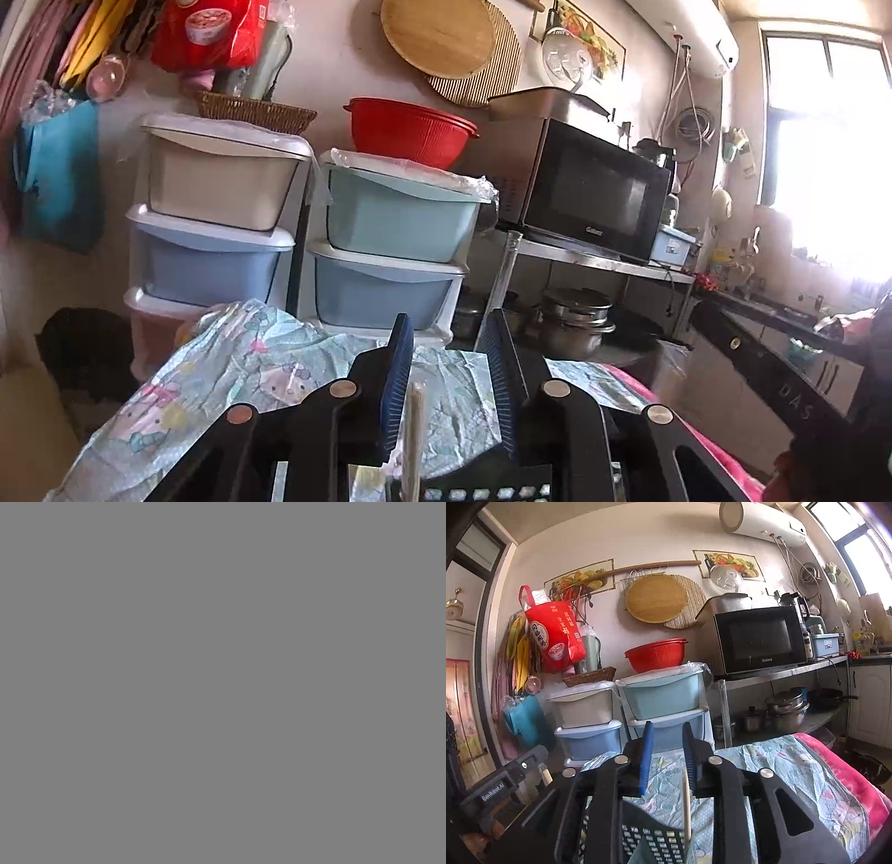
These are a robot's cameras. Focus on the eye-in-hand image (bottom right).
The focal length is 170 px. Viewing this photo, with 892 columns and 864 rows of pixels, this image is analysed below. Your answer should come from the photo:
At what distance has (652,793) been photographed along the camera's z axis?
36.3 cm

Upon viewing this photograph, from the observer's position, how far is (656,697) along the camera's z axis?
0.645m

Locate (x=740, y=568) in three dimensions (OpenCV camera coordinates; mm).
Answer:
(582, -931, 1030)

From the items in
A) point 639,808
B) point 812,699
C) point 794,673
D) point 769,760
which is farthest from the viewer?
point 812,699

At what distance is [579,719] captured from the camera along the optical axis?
66.6cm

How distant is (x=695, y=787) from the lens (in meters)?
0.069

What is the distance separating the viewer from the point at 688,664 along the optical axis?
0.636 m

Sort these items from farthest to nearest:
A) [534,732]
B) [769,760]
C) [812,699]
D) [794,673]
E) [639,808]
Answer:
[812,699], [534,732], [794,673], [769,760], [639,808]

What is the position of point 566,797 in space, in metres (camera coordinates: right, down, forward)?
(-0.044, 0.049, 0.052)

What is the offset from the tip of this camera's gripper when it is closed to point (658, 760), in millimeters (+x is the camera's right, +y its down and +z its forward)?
(-30, 219, 410)

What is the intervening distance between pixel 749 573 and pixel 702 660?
88.1cm

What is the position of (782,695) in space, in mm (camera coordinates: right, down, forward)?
(667, 62, 830)

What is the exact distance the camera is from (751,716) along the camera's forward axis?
893 millimetres

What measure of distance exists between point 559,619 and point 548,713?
60.3 cm

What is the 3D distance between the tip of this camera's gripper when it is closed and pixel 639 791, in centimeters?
6.5

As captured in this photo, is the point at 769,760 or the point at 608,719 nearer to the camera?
the point at 769,760

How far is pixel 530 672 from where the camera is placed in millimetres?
886

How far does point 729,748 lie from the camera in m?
0.521

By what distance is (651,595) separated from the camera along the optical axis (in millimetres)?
940

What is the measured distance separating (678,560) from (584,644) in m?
0.869

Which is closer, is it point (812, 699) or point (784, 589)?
point (812, 699)

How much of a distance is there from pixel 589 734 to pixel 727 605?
2.630 feet

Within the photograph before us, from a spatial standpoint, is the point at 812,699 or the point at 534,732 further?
the point at 812,699

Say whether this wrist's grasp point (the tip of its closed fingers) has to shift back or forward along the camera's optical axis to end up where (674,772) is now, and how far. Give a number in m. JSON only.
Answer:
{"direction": "forward", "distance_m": 0.322}

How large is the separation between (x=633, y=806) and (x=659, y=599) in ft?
3.360

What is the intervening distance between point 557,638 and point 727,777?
93.0cm

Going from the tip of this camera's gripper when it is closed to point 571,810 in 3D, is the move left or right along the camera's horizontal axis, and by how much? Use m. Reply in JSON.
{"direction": "left", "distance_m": 0.041}
